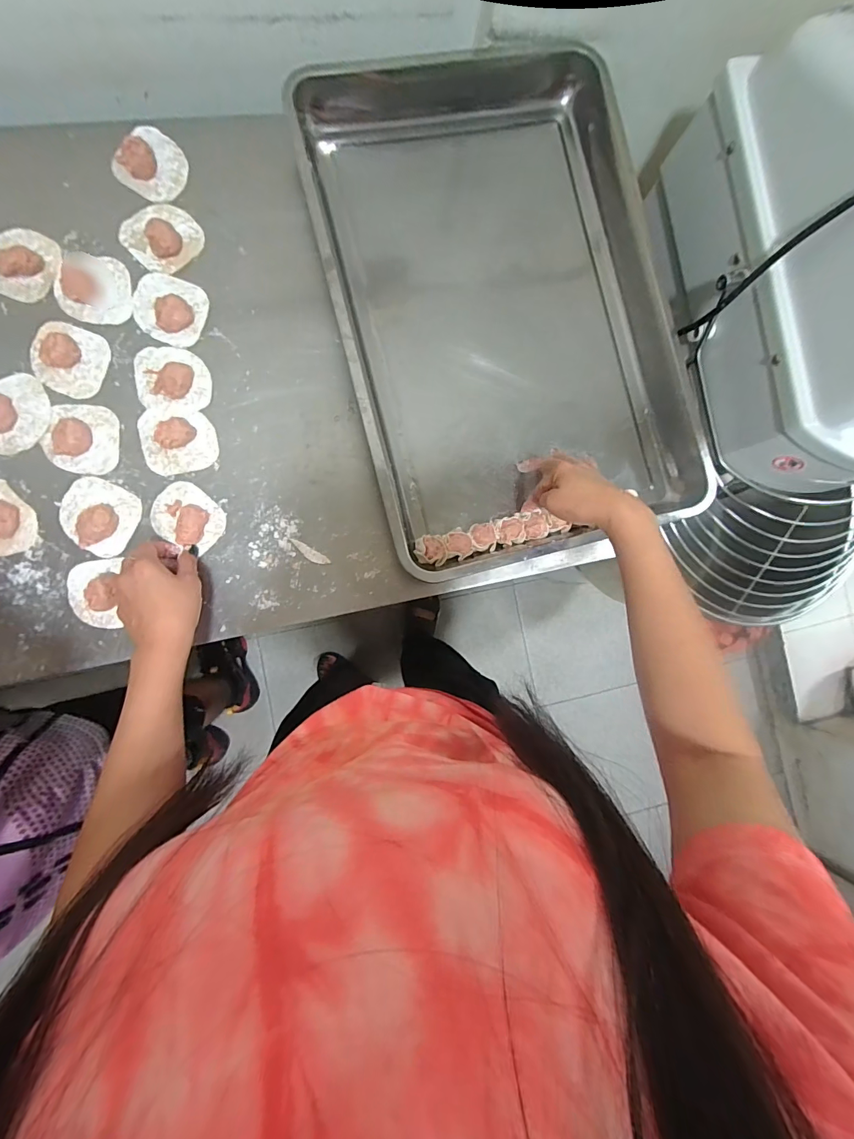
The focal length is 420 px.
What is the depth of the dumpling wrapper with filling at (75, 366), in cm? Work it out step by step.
Edge pixels: (31, 345), (106, 375)
True size: about 8.9 cm
Size in pixels = sqrt((106 - 31)^2 + (375 - 345)^2) = 81 px
Distance = focal length * true size / size in pixels = 420 * 8.9 / 81 = 46.1 cm
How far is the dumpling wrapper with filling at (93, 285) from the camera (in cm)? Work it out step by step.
Edge pixels: (53, 289), (132, 289)
True size: about 8.8 cm
Size in pixels = 132 - 53 = 79 px
Distance = focal length * true size / size in pixels = 420 * 8.8 / 79 = 46.8 cm
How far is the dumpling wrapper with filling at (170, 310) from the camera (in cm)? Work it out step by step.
Edge pixels: (132, 295), (206, 323)
True size: about 8.8 cm
Size in pixels = sqrt((206 - 132)^2 + (323 - 295)^2) = 79 px
Distance = focal length * true size / size in pixels = 420 * 8.8 / 79 = 46.8 cm
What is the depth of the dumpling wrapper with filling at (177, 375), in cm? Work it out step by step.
Edge pixels: (134, 379), (211, 379)
True size: about 8.7 cm
Size in pixels = 211 - 134 = 77 px
Distance = focal length * true size / size in pixels = 420 * 8.7 / 77 = 47.5 cm
